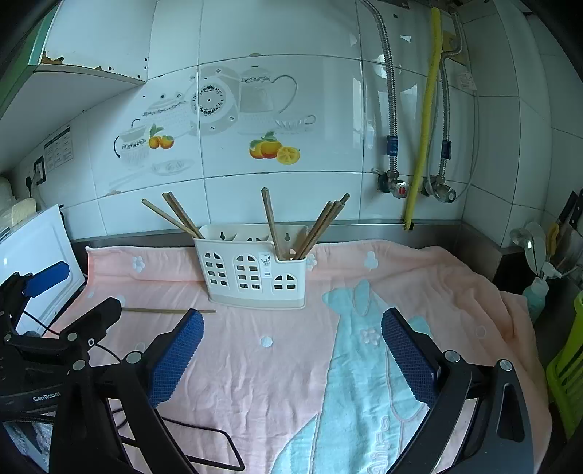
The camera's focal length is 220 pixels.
Say the depth of the point at (273, 105). (in centimetres) Digits only.

36.5

Guess how far the point at (370, 241) is from the lens. (in centimetres) Digits only.

47.7

Camera-wise, the point at (364, 141) or the point at (336, 342), which is closer?

point at (336, 342)

In three-dimensional space, how far apart are the point at (109, 153) and the point at (273, 105)? (in centimetres) Digits only.

40.0

Is the point at (109, 153) nearer to the camera than the point at (384, 356), or the other way round?

point at (384, 356)

In this photo, does the point at (352, 373) lie less than 65 cm from the point the shot was taken from? Yes or no?

Yes.

